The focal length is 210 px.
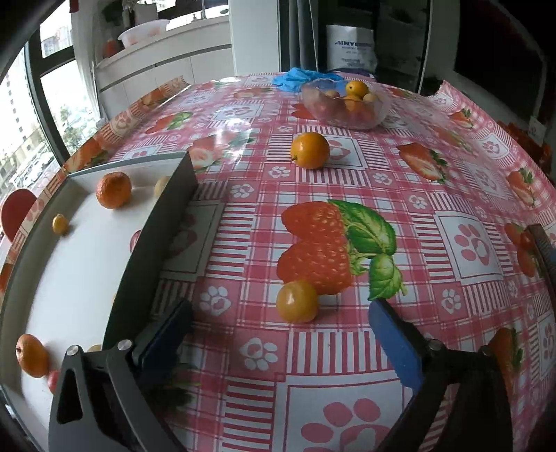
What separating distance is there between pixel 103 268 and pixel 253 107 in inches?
12.12

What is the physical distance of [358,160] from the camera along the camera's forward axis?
198mm

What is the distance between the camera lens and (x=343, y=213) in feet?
0.509

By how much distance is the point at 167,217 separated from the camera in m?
0.135

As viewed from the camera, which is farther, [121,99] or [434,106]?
[121,99]

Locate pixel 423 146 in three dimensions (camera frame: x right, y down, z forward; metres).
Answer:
(0.195, -0.124, 0.225)

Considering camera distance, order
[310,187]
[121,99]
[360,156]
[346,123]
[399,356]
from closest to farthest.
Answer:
[399,356], [310,187], [360,156], [346,123], [121,99]

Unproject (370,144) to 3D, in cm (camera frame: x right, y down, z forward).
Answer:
(10.6, -11.0, 22.0)

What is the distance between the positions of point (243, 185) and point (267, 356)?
0.134 metres

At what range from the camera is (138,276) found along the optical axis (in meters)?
0.102

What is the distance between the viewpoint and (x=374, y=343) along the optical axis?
9.9 centimetres

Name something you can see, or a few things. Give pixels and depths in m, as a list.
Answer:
- pink-and-white checked plastic tablecloth [348,355]: 0.097 m
- crumpled blue cloth [295,78]: 0.347 m
- small round yellow-orange fruit [298,301]: 0.098 m

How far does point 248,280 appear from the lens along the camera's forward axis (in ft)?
0.412

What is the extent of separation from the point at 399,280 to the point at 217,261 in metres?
0.118

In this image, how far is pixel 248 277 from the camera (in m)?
0.127

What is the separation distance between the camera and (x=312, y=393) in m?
0.086

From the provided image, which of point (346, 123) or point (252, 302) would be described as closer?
point (252, 302)

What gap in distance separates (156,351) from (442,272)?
6.84 inches
